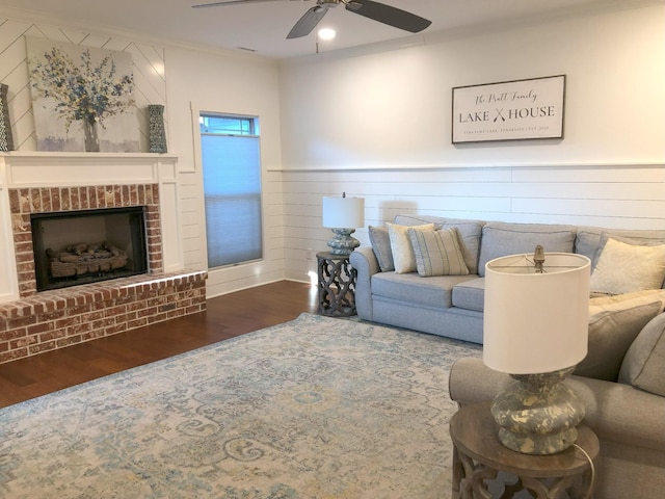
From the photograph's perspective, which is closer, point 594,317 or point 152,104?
point 594,317

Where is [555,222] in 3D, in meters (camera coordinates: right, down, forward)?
(1.92, -0.23, 4.73)

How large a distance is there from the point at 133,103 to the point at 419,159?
2.77 m

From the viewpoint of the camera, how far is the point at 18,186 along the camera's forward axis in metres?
4.22

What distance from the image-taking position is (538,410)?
1568mm

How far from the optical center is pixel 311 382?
11.4 feet

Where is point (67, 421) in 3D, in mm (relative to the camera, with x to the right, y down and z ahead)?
(-1450, 939, 3004)

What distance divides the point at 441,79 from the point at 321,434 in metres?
3.70

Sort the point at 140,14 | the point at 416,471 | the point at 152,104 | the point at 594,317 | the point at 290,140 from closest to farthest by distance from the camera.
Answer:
the point at 594,317 < the point at 416,471 < the point at 140,14 < the point at 152,104 < the point at 290,140

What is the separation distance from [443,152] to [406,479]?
3606 mm

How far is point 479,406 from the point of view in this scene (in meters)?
1.85

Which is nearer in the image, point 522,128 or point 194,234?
point 522,128

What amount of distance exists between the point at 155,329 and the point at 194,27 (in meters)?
2.66

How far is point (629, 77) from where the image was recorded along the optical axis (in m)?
4.28

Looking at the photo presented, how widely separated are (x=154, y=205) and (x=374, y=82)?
255 cm

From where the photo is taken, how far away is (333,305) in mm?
5039

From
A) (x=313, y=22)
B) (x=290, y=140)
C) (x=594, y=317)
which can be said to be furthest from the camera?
(x=290, y=140)

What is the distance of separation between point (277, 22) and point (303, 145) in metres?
1.92

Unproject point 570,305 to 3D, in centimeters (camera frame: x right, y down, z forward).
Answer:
(64, 15, 147)

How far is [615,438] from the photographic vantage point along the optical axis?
1706 millimetres

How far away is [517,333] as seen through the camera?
1472 mm

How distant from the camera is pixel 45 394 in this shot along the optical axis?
3.39m

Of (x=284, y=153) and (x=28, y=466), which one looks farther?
(x=284, y=153)
